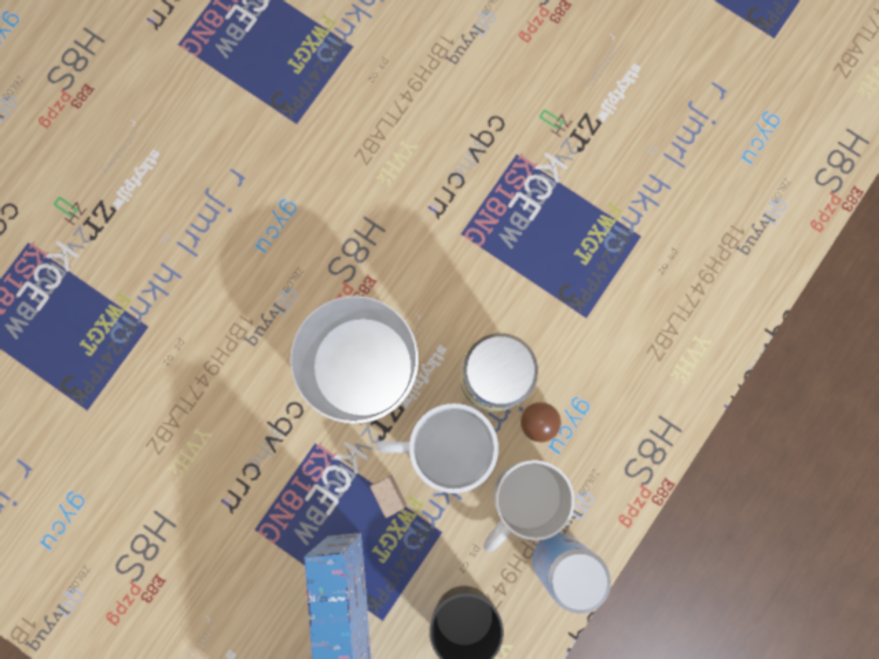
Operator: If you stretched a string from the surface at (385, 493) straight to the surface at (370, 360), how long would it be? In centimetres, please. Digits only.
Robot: 14.3
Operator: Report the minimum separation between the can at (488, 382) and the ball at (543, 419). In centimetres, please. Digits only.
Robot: 1.0
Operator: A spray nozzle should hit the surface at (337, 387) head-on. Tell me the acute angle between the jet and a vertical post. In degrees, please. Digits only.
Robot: 0
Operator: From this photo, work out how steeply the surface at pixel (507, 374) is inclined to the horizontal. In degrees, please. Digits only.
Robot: 0
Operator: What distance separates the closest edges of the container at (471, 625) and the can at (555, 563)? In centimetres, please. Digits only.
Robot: 4.7
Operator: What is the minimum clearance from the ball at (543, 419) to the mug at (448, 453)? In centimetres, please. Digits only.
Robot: 3.0
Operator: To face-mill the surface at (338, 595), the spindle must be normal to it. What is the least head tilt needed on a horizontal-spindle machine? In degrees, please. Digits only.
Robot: 90
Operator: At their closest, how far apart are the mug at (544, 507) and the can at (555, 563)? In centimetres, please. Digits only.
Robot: 0.8
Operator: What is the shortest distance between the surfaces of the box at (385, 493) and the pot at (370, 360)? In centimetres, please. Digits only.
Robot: 5.4
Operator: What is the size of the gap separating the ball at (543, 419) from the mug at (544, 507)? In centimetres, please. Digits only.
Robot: 1.9
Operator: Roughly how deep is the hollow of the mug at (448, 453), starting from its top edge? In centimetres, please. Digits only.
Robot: 7.4
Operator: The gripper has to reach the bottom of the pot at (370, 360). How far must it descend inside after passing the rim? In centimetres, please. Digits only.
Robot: 8.8
